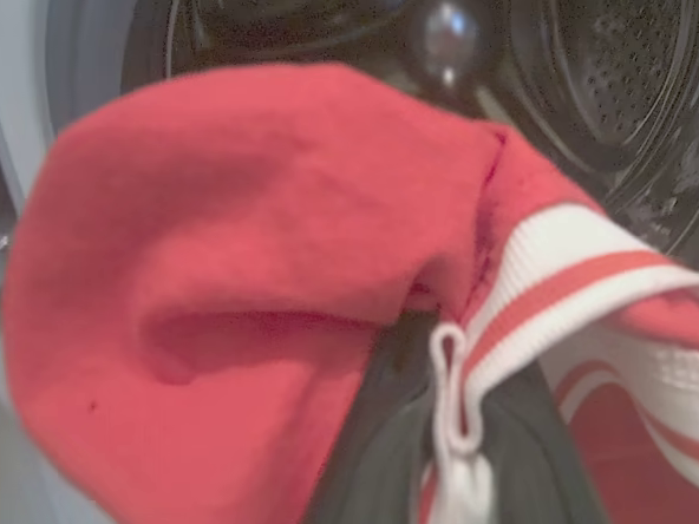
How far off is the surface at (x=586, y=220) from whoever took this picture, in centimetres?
Looks like 8.3 cm.

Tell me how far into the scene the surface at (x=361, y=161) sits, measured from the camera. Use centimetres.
Close to 8.2 cm.

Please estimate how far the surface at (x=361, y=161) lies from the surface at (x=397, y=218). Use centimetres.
~1.0 cm

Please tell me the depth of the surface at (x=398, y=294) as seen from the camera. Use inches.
The surface at (x=398, y=294) sits about 3.3 in away.

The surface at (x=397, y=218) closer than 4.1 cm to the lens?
No.

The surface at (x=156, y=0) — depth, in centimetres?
The camera is 22.3 cm from the surface at (x=156, y=0).

